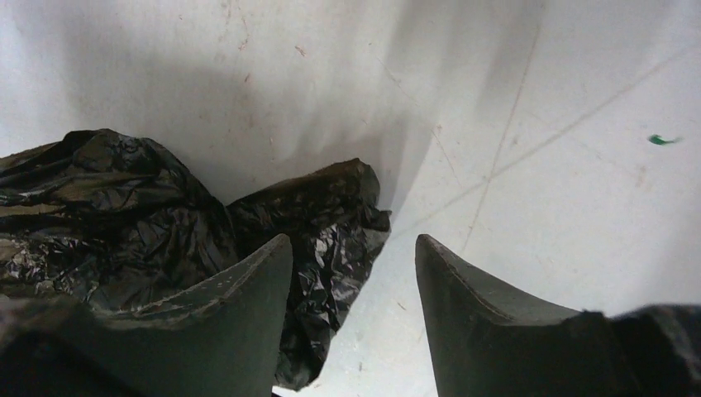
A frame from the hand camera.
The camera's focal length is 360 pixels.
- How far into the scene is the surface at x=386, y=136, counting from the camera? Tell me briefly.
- The depth at the surface at x=386, y=136 is 199 mm.
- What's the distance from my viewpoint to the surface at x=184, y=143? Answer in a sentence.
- The range from the camera to the surface at x=184, y=143 is 235 mm.
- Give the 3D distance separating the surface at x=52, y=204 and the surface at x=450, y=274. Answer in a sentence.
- Measured point to point, the surface at x=52, y=204 and the surface at x=450, y=274 are 201 mm apart.
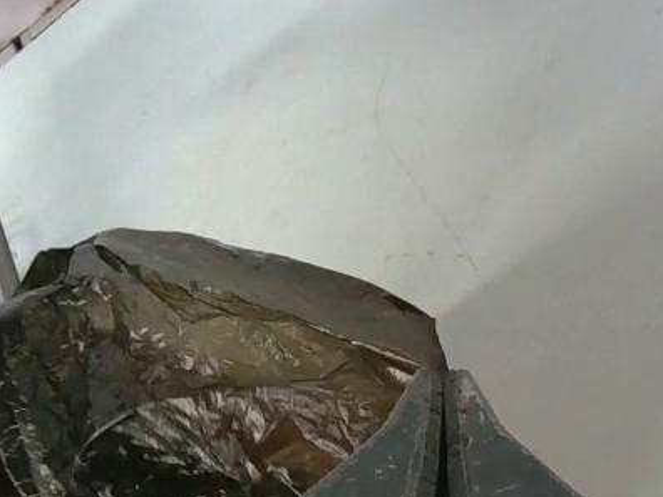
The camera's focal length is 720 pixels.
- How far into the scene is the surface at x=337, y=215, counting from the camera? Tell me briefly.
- The depth at the surface at x=337, y=215 is 468 mm.
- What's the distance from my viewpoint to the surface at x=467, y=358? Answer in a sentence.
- The range from the camera to the surface at x=467, y=358 is 405 mm.
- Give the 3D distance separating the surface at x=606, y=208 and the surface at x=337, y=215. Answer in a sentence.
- Measured point to point, the surface at x=606, y=208 and the surface at x=337, y=215 are 169 mm apart.
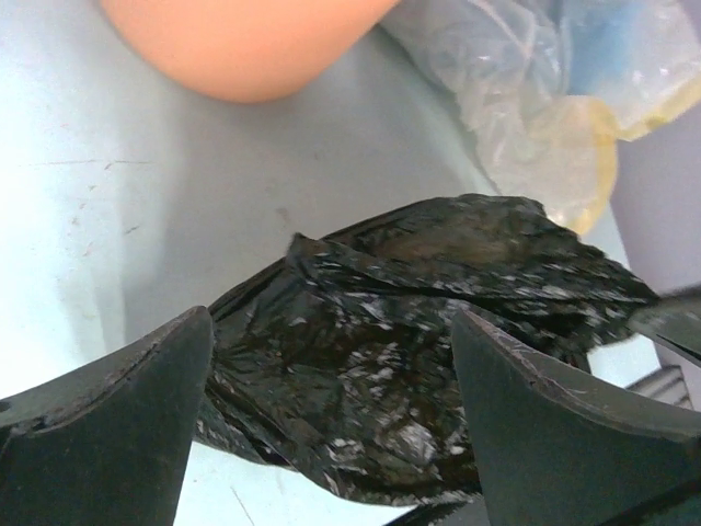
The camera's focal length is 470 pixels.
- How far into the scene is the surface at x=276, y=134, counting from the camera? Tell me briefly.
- The depth at the surface at x=276, y=134 is 411 mm.
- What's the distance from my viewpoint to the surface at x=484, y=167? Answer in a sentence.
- The range from the camera to the surface at x=484, y=167 is 554 mm.
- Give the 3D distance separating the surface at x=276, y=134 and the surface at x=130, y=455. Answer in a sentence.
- Measured point to point, the surface at x=276, y=134 and the surface at x=130, y=455 are 357 mm apart.
